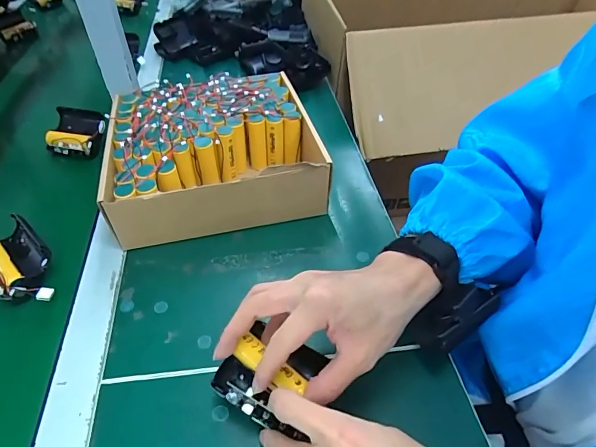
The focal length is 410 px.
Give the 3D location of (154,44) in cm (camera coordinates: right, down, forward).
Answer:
(-29.2, -36.2, 79.9)

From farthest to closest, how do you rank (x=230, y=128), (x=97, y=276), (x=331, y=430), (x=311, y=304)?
(x=230, y=128), (x=97, y=276), (x=311, y=304), (x=331, y=430)

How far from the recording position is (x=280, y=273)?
0.42m

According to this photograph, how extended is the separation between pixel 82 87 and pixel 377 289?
1.13 meters

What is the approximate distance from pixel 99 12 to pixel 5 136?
63.7cm

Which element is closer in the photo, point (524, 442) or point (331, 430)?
point (331, 430)

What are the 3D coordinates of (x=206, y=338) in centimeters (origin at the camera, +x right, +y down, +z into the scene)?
(-8.4, 10.5, 36.4)

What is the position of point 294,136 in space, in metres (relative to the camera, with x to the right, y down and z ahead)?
(-0.005, -0.107, 0.501)

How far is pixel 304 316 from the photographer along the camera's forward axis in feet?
0.90

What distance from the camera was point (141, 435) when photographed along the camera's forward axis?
30.5 cm

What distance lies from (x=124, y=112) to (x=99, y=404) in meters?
0.35

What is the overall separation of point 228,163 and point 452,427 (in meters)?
0.35

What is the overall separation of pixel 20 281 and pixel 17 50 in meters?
0.79

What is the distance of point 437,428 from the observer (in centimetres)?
32.3

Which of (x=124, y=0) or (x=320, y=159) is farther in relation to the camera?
(x=124, y=0)

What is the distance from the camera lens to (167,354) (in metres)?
0.35

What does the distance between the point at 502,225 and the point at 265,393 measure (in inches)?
8.56

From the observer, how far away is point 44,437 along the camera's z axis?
297 mm

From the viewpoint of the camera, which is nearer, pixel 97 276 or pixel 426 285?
pixel 426 285

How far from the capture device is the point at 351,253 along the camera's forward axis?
1.425ft

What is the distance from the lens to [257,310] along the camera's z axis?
297mm

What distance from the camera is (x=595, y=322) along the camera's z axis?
0.22 m

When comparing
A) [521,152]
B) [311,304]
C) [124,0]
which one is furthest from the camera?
[124,0]
